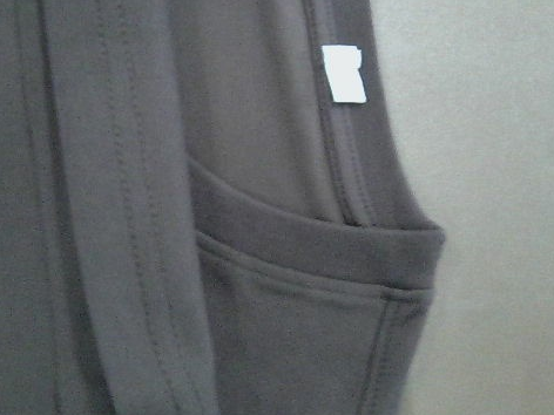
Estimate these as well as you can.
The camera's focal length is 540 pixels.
Prompt: Find the depth of the spot at pixel (75, 358). I need it in cm. Answer in JSON.
Response: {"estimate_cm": 15}

Prompt: Find the depth of the spot at pixel (133, 94). I need it in cm. Answer in JSON.
Response: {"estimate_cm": 15}

Prompt: Find the depth of the spot at pixel (520, 79). I need it in cm. Answer in JSON.
Response: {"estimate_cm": 19}

Prompt: Find the depth of the spot at pixel (281, 134). I need it in cm. Answer in JSON.
Response: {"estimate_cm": 17}

